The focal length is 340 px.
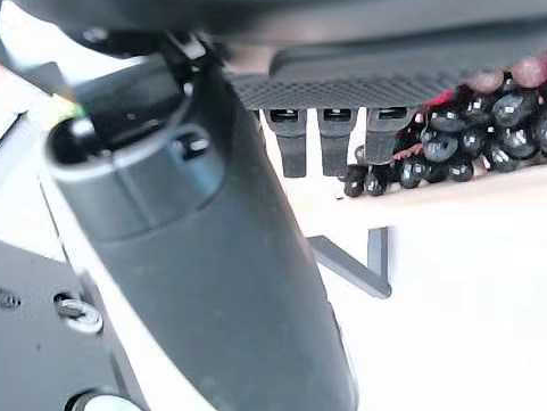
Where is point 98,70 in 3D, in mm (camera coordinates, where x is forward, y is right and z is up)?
(48, -24, 18)

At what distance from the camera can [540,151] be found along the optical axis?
0.232 metres

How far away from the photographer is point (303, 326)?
7.1cm

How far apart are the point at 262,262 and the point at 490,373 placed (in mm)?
500

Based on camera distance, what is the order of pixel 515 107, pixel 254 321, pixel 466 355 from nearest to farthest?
pixel 254 321, pixel 515 107, pixel 466 355

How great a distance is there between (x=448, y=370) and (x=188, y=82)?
0.533 m

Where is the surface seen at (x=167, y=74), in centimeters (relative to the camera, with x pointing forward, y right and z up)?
(4.9, -1.5, 1.8)

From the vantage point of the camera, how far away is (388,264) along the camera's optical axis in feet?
1.907

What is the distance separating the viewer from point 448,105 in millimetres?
245

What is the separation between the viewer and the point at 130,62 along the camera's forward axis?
1.88 inches

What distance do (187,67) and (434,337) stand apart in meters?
0.540

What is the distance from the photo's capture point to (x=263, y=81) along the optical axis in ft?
0.246

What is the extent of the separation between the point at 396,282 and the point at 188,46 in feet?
1.866

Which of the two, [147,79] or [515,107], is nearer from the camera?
[147,79]

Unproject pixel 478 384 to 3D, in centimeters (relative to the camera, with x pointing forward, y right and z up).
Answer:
(42.8, 26.2, -22.9)

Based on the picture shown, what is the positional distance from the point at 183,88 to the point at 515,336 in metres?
0.530

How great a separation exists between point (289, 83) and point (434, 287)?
522 millimetres

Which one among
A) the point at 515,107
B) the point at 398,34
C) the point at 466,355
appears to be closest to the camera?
the point at 398,34

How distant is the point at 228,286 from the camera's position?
6.2 centimetres

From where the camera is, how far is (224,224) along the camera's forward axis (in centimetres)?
5.8

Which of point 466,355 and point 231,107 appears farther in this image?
point 466,355

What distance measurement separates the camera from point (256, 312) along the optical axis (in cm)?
6.6

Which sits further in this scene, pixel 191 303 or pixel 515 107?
pixel 515 107
